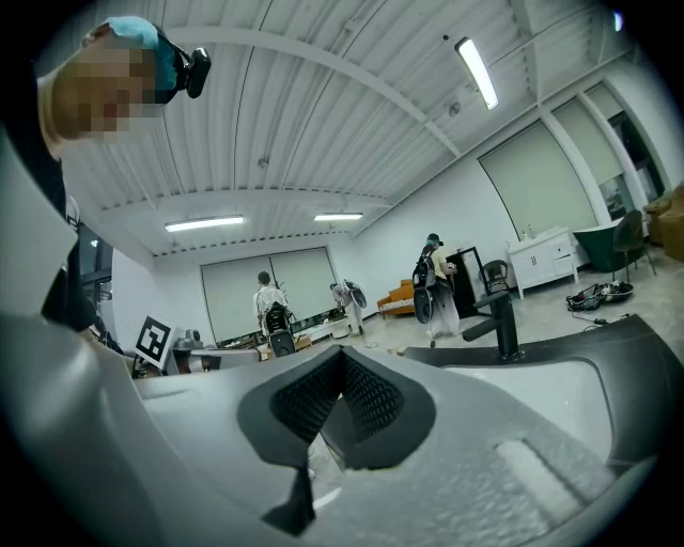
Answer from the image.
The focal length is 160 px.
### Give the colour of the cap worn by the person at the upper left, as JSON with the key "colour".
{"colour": "blue"}

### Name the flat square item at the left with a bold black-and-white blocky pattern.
A fiducial marker

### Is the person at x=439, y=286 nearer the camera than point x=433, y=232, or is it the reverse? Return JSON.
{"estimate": "person at x=439, y=286"}

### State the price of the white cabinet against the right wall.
Can't tell from the photo

